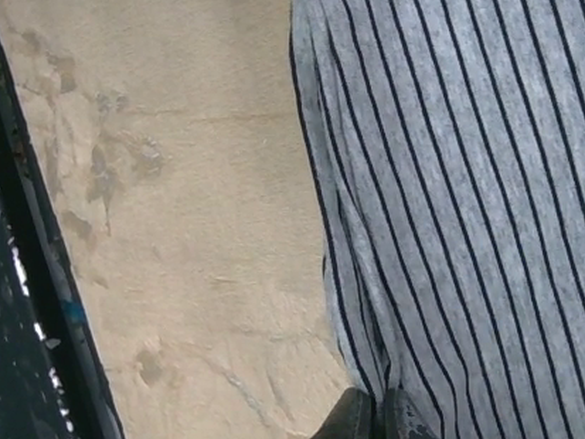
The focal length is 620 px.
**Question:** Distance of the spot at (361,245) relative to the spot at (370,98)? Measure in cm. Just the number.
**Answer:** 4

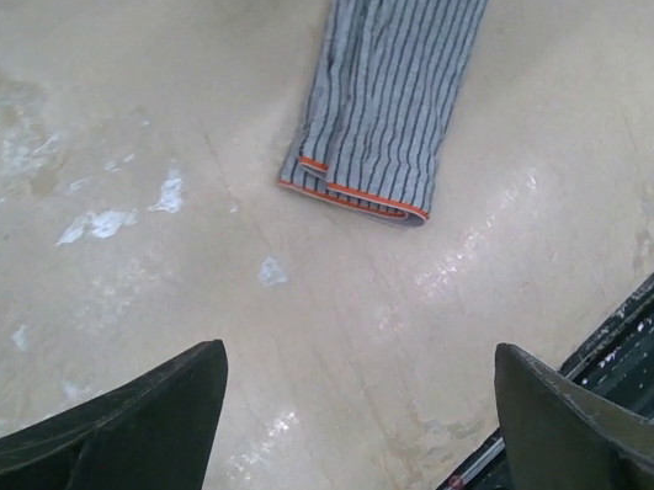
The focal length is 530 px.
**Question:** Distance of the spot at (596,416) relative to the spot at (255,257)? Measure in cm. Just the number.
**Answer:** 25

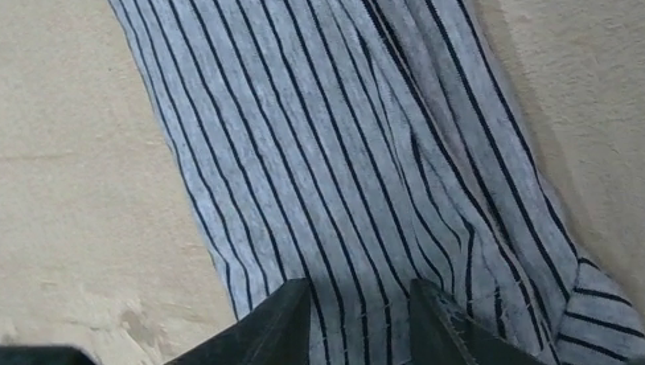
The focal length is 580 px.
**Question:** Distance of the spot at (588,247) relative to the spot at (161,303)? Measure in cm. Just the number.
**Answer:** 14

